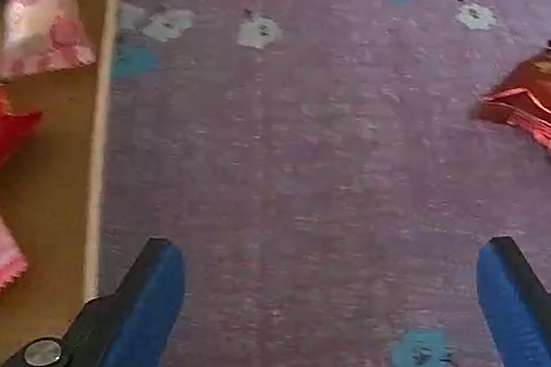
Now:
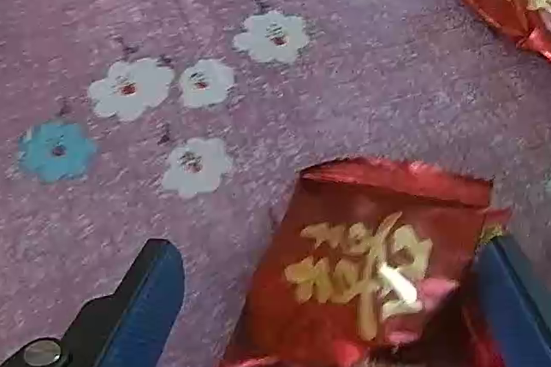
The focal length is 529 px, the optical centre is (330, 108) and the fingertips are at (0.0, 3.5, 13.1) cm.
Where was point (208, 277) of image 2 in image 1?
[482, 64]
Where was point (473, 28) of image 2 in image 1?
out of view
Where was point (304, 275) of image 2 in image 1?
[544, 65]
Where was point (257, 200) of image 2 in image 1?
[508, 40]
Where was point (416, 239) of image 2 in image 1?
out of view
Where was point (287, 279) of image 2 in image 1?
[534, 65]
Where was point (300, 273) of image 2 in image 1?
[542, 65]
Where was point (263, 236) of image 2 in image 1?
[512, 56]
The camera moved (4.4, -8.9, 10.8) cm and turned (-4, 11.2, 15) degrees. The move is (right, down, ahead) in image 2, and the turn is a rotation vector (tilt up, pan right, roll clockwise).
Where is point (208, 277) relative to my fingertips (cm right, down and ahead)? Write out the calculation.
Match in image 1: (482, 64)
Lens distortion: significant, but it mostly cancels in the depth
Without the rotation = (482, 64) rotated by (4, -11.2, -15) degrees = (356, 5)
Shift in y = 5 - 277 = -272 px
Pixels from centre = 5 - 108 = -103 px
Depth = (focal length × move down - pixels from centre × move ahead) / shift = (529 × (-8.9) - (-103) × 10.8) / (-272) = (-4708.1 - (-1112.4)) / (-272) = -3595.7 / (-272) = 13.2 cm
Right of the camera ≈ -3.2 cm
Down from the camera ≈ 4.5 cm
Offset = (right, down, depth) - fingertips = (-3.2, 4.5, 13.2) - (0.0, 3.5, 13.1) = (-3.2, 1.0, 0.1) cm
Between the fingers? maybe
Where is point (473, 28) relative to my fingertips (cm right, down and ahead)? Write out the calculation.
Match in image 1: out of view, so can't triangulate
Estimated depth ≈ 19.1 cm
Right of the camera ≈ 5.3 cm
Down from the camera ≈ -3.0 cm
Offset = (right, down, depth) - fingertips = (5.3, -3.0, 19.1) - (0.0, 3.5, 13.1) = (5.3, -6.5, 6.0) cm
Between the fingers? no
